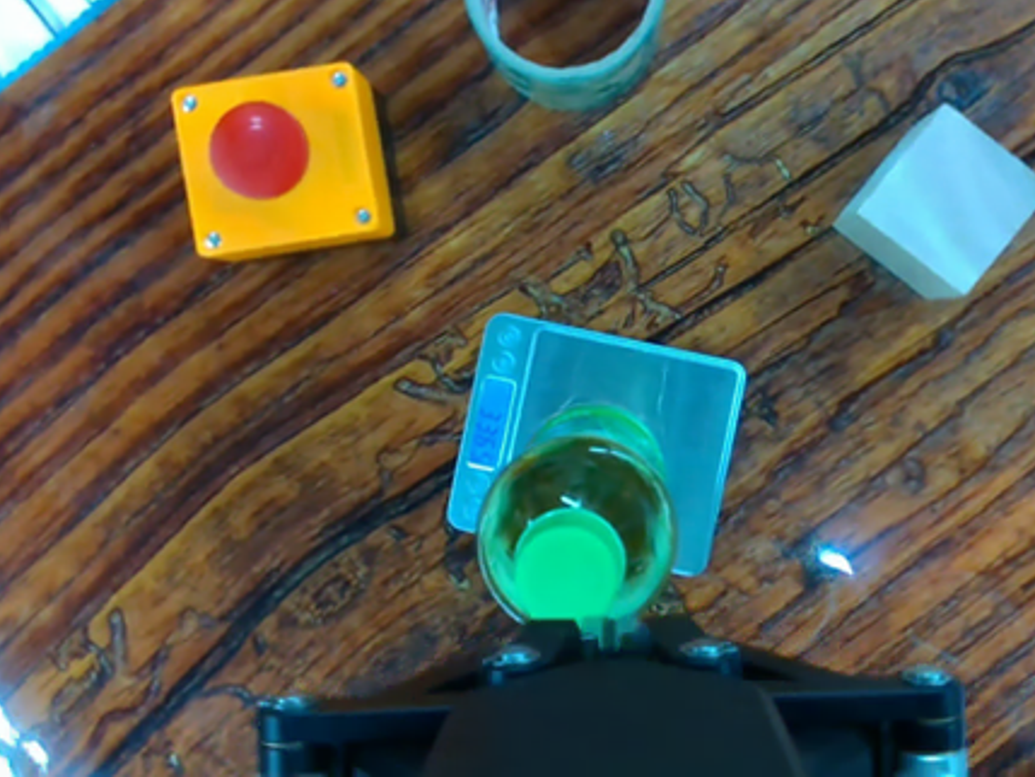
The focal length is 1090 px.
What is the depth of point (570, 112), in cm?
52.4
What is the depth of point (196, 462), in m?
0.53
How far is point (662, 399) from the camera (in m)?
0.52
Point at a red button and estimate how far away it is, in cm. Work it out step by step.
Location: (256, 138)
Endpoints: (259, 102), (259, 199)
Size in pixels = 199 - 102 = 97 px
Real size: about 3.9 cm
Distance = focal length * real size / size in pixels = 1090 * 3.9 / 97 = 43.8 cm
